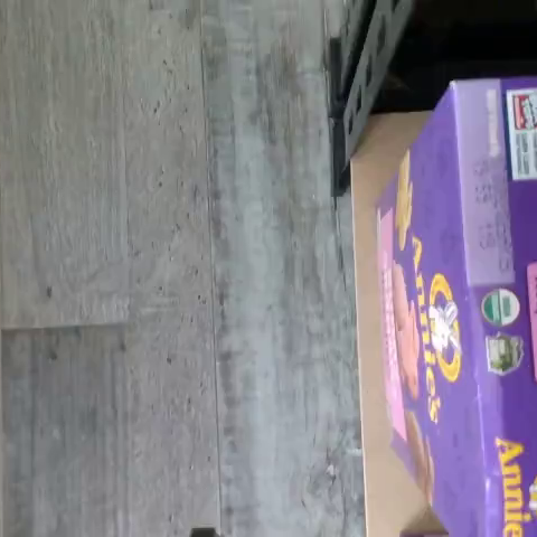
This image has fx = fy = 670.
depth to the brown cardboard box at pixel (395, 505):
14.9 in
